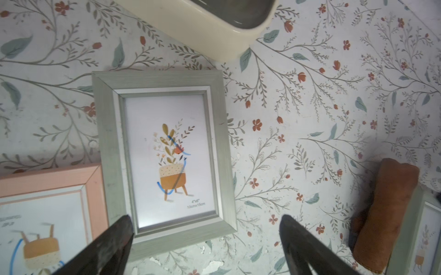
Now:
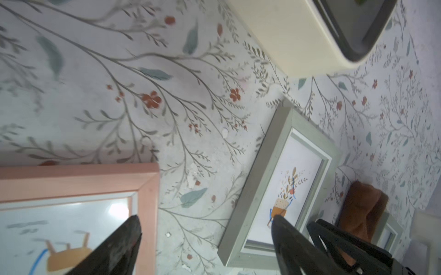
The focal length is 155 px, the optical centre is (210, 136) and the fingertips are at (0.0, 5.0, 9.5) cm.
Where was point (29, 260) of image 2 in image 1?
[10, 248]
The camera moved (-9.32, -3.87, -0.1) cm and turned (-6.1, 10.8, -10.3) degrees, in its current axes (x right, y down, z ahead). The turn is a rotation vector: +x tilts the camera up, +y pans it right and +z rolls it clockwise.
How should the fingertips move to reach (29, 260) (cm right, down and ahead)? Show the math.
Match in image 1: (10, 248)
Lens distortion: small
Corrected for the turn = (10, 248) rotated by (6.1, -10.8, 10.3) degrees = (-97, 209)
Parallax in x = -97 - 29 = -126 px
Pixels from centre = -97 - 210 = -307 px
Depth = (focal length * move right - pixels from centre * move ahead) / parallax = (155 * (-9.32) - (-307) * (-0.1)) / (-126) = (-1444.6 - 30.7) / (-126) = -1475.3 / (-126) = 11.7 cm
Right of the camera: about -13.8 cm
Down from the camera: about 9.0 cm
Offset = (right, down, depth) - fingertips = (-13.8, 9.0, 11.7) - (0.0, 5.0, 9.5) = (-13.8, 4.0, 2.2) cm
Between the fingers? no
